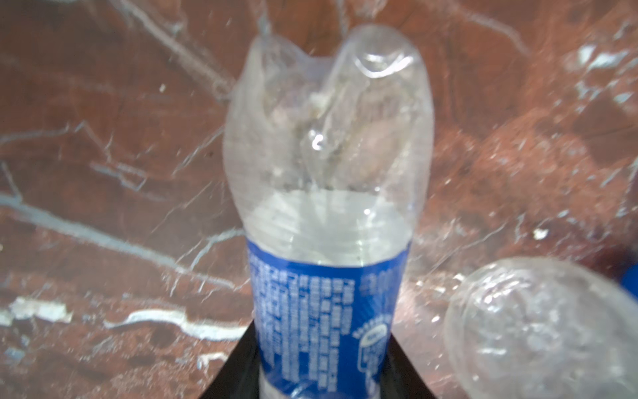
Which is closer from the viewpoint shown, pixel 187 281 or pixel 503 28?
pixel 503 28

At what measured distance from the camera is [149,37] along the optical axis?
90mm

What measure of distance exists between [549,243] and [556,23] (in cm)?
9.0

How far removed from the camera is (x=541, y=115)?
0.10 m

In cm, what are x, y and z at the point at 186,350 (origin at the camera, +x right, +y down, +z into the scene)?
(-7.5, 8.1, 12.8)

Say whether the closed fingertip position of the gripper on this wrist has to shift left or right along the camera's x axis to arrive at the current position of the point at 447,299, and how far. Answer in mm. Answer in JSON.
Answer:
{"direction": "right", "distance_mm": 69}

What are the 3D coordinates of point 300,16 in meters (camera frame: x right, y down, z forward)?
(-0.007, -0.067, 0.087)

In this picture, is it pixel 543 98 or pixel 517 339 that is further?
pixel 517 339

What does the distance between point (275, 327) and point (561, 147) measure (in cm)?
13.6

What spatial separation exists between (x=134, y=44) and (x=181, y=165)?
0.154ft

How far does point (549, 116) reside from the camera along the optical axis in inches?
3.76

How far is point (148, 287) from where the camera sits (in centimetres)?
11.8

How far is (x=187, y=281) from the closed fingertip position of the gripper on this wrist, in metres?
0.07

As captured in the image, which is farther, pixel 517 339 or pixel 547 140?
pixel 517 339

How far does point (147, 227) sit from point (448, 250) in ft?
0.49

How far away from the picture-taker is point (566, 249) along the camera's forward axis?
11.1 centimetres

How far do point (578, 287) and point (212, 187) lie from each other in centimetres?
19.0

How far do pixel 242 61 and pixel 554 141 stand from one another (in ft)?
0.45

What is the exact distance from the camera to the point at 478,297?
4.63 inches

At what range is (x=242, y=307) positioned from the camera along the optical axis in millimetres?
120

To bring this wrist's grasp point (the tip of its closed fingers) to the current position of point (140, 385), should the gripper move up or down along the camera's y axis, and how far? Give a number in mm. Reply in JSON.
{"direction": "down", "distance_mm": 55}

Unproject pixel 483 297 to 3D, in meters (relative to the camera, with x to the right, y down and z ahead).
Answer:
(0.087, 0.049, 0.118)

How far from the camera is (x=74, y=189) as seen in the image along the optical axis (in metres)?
0.10

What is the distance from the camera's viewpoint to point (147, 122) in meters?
0.10

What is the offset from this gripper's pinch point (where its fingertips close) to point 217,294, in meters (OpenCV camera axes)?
(-0.052, -0.004, 0.024)
